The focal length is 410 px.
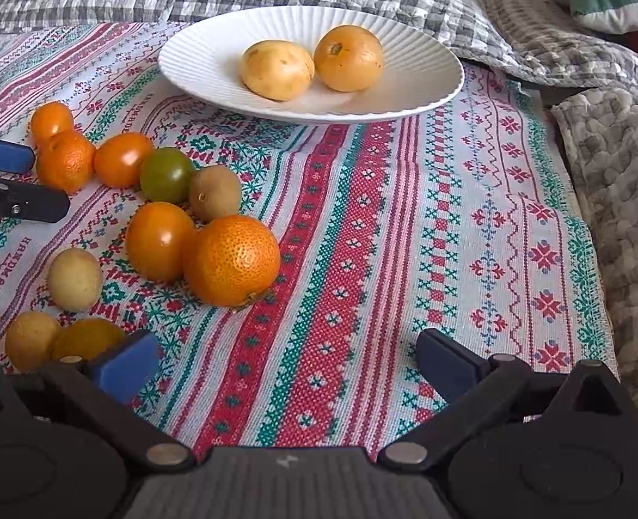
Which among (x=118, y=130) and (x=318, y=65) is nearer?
(x=118, y=130)

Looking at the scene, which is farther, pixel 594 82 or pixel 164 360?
pixel 594 82

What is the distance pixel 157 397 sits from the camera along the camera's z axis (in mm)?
135

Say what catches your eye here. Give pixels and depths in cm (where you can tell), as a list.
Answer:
- mandarin (65, 160): 18.5 cm
- patterned cloth (398, 226): 20.1 cm
- big orange (232, 260): 14.4 cm
- white ribbed plate (425, 90)
- kiwi (214, 191): 18.3 cm
- green tomato (165, 175): 18.9 cm

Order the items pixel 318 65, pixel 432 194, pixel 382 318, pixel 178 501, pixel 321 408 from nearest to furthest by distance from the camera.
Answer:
pixel 178 501
pixel 321 408
pixel 382 318
pixel 432 194
pixel 318 65

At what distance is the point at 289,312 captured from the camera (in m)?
0.162

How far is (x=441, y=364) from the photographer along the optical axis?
11.8cm

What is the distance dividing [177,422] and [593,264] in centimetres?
20.9

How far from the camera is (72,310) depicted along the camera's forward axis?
146 mm

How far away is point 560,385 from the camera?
78mm

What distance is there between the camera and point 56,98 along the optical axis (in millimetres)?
258

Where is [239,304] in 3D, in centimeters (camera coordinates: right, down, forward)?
(-3.1, 1.8, 15.6)

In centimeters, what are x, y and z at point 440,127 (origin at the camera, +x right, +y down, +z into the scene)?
(8.6, -9.1, 26.5)

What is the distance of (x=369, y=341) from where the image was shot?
0.156 meters

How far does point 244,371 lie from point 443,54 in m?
0.261

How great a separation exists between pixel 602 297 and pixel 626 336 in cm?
2.8

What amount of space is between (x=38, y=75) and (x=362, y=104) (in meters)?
0.317

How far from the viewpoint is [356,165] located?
0.213 m
